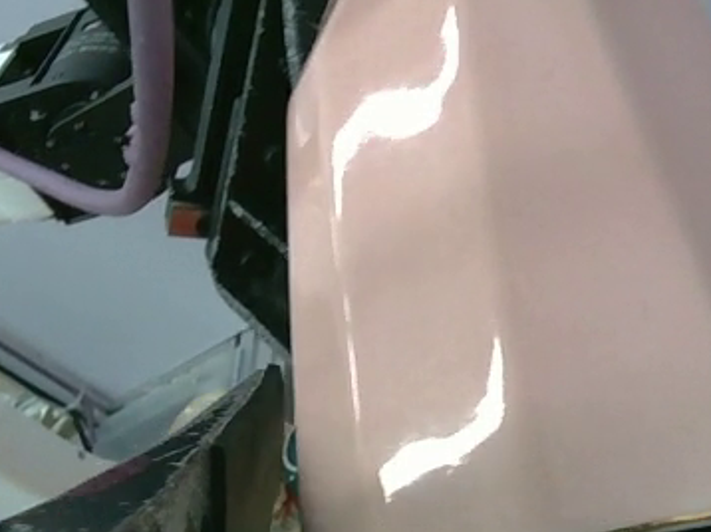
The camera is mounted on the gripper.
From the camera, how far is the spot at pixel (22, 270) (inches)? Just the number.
32.8
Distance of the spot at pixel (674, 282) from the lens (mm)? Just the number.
85
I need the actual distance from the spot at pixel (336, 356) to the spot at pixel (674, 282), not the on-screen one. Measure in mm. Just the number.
43
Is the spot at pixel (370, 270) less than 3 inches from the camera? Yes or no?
no
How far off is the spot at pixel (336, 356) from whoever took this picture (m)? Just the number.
0.103
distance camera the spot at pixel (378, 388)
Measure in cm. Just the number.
9.6
